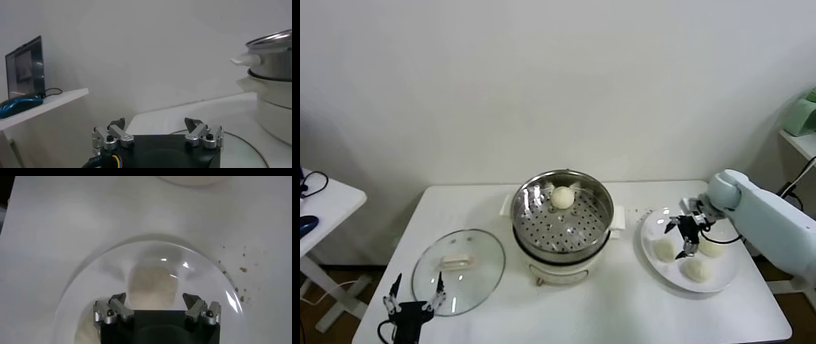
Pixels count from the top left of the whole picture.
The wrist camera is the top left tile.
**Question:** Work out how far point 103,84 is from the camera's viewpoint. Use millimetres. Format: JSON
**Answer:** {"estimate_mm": 757}

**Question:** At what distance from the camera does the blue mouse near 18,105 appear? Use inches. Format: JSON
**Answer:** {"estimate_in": 14}

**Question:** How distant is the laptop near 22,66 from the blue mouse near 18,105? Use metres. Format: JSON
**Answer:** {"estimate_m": 0.47}

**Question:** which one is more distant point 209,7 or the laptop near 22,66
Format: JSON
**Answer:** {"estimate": "laptop near 22,66"}

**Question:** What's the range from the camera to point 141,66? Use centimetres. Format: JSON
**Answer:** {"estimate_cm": 70}

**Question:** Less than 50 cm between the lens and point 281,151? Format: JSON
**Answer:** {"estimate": true}

